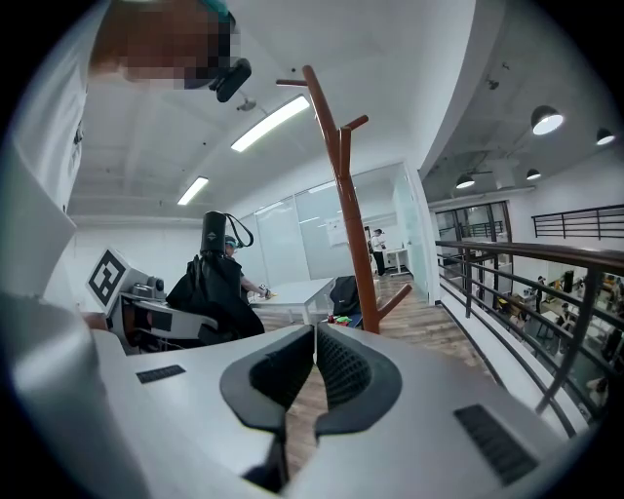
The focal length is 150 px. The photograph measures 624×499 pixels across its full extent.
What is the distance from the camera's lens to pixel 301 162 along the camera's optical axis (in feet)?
8.79

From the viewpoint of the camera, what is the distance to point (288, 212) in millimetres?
2918

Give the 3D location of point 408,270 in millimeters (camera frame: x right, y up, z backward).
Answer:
(2827, -563, -4162)

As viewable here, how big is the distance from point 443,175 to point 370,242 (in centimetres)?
308.0

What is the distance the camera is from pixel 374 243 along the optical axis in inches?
171.36

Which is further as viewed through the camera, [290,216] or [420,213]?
[290,216]

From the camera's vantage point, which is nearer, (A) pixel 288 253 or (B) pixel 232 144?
(B) pixel 232 144

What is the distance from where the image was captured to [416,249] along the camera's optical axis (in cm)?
244.8

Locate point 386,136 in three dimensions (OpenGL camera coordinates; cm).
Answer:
(117.7, 197.1, -199.1)

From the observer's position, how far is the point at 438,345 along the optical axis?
1156mm

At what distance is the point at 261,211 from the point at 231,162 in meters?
1.32

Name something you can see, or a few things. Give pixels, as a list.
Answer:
- umbrella [214, 283]

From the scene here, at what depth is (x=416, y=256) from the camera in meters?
2.49

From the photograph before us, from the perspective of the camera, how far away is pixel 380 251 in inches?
170.67

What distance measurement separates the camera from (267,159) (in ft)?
9.16

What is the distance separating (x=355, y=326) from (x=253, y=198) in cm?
341.7

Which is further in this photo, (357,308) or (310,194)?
(310,194)

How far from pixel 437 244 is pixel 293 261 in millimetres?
2639
